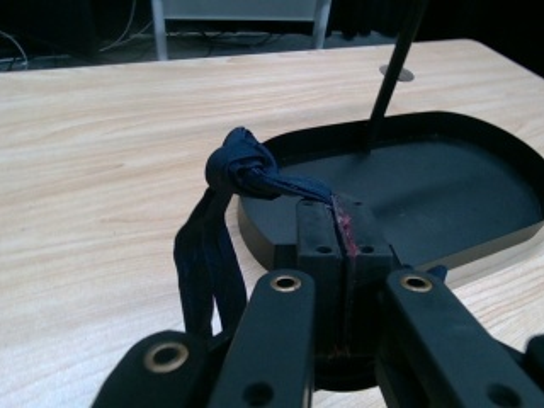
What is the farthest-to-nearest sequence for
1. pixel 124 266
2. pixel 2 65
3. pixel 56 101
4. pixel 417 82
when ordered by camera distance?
pixel 2 65
pixel 417 82
pixel 56 101
pixel 124 266

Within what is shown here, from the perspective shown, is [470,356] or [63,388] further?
[63,388]

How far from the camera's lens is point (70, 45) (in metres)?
1.43

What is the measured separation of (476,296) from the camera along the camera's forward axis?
25.7 cm

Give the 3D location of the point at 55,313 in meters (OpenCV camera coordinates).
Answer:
(-0.125, 0.063, 0.218)

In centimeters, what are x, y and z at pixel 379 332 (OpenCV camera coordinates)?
(2.4, 2.8, 8.0)

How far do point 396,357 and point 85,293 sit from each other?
0.21 meters

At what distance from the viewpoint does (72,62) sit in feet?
5.30

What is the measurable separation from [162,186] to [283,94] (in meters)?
0.19

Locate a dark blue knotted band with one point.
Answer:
(206,242)

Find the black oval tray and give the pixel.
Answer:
(529, 230)

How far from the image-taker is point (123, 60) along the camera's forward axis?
1.70 m

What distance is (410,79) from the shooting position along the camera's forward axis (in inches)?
19.48

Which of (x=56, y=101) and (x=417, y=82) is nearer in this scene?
(x=56, y=101)

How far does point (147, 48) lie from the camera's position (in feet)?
5.92

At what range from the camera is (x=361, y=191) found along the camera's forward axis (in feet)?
1.05

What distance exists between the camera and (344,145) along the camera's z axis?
0.35m

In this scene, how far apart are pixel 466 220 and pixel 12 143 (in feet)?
1.27

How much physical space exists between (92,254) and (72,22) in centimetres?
143.9
